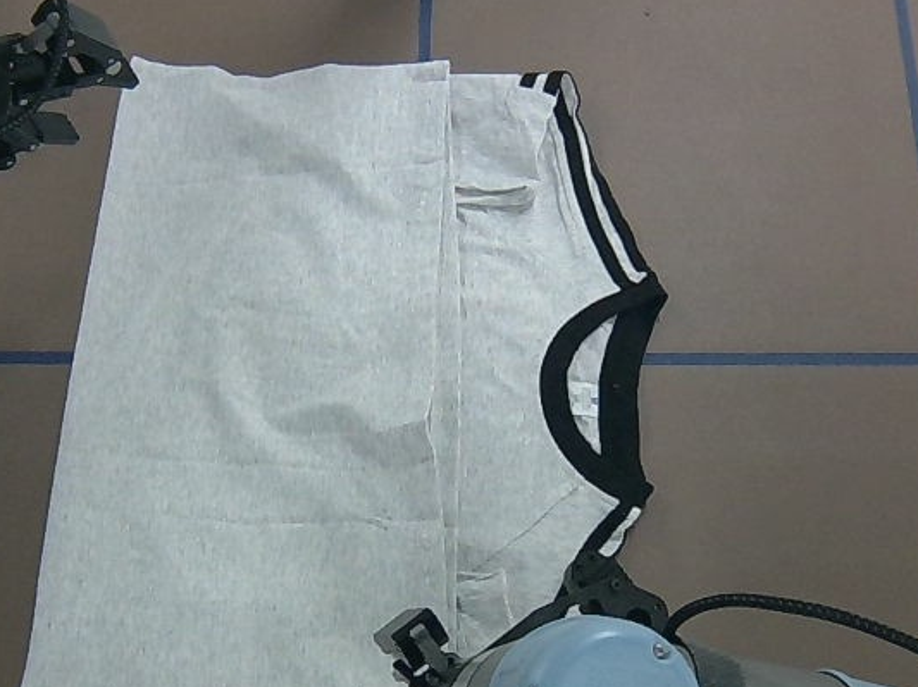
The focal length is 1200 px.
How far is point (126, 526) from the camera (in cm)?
84.6
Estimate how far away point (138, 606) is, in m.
0.824
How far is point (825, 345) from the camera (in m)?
0.904
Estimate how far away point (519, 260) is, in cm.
93.0
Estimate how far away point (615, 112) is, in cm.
97.8
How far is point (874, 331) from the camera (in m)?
0.912
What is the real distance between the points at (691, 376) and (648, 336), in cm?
4.4
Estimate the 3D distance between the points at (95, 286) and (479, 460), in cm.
32.4
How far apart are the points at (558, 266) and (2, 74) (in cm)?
42.0
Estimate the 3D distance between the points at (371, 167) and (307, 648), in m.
0.387
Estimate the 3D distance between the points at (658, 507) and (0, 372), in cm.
49.3
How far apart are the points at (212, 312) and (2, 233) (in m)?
0.184
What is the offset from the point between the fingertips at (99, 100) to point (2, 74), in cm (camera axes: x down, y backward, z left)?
3.0, 13.4, 1.5
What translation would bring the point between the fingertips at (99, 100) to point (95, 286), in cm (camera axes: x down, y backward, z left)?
10.6, -10.5, 3.3
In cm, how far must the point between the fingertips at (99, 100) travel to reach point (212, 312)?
16.7
